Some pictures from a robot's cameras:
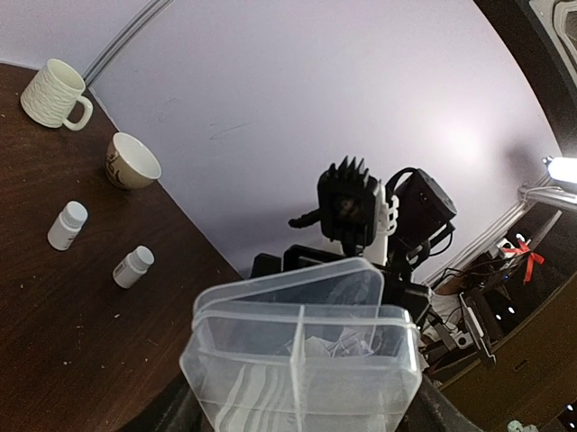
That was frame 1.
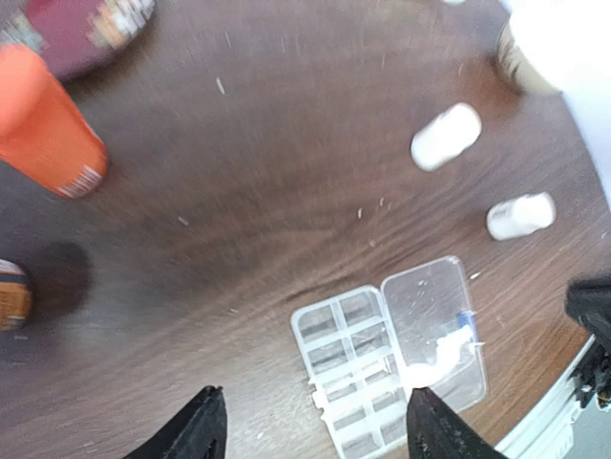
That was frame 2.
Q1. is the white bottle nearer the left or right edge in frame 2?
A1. Right.

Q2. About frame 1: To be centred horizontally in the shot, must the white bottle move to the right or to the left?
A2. Right.

